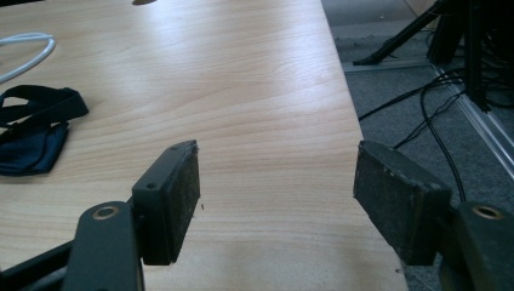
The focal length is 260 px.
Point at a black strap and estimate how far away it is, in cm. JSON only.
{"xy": [56, 106], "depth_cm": 19.1}
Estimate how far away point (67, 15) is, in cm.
40.7
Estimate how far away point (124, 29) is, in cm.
32.8
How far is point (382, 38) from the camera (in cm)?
138.0
